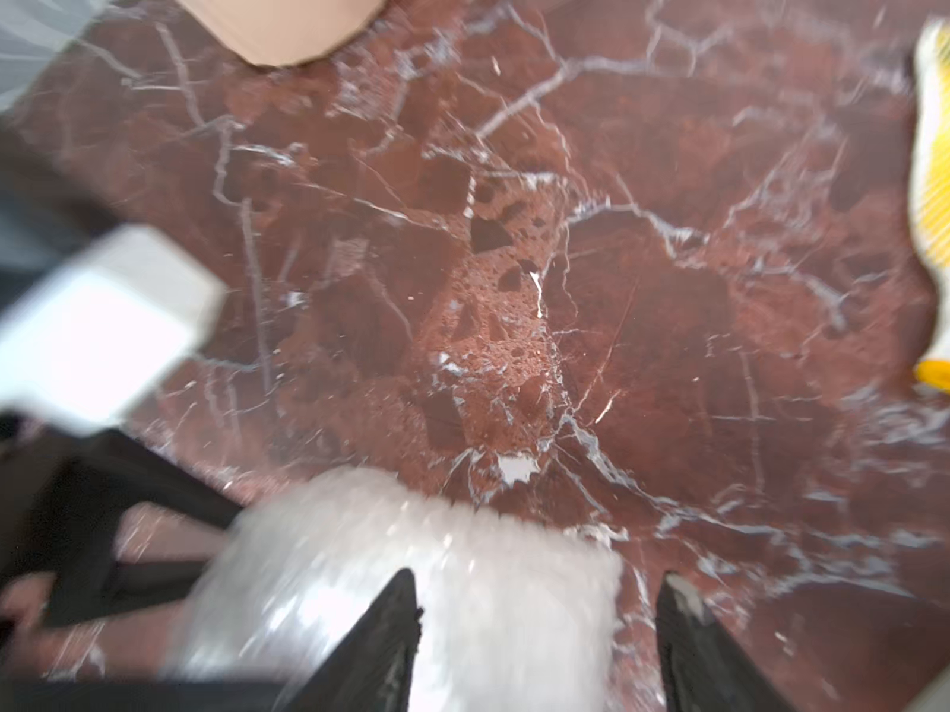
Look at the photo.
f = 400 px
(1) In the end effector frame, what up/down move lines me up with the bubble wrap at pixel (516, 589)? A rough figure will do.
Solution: 22 millimeters down
